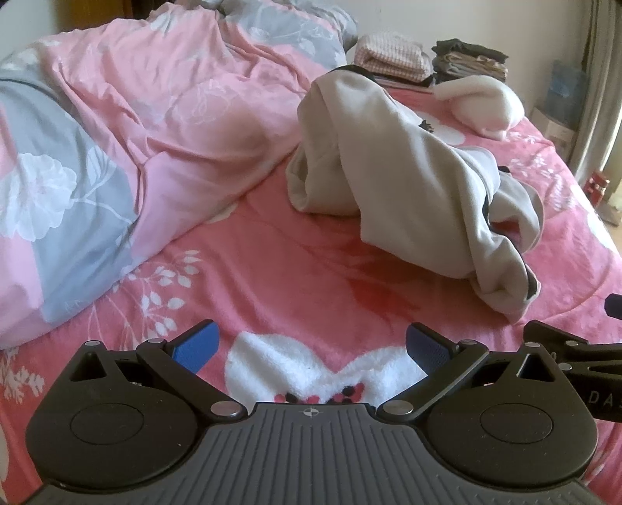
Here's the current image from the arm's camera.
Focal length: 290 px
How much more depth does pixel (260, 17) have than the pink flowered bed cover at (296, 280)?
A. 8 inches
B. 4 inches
A
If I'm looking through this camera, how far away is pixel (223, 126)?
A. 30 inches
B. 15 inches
B
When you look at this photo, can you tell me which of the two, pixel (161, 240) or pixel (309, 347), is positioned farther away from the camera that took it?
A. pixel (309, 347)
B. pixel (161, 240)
B
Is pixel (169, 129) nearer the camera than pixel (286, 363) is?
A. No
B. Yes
A
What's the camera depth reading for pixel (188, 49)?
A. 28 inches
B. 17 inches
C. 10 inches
B
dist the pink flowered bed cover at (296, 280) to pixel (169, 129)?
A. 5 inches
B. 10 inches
B
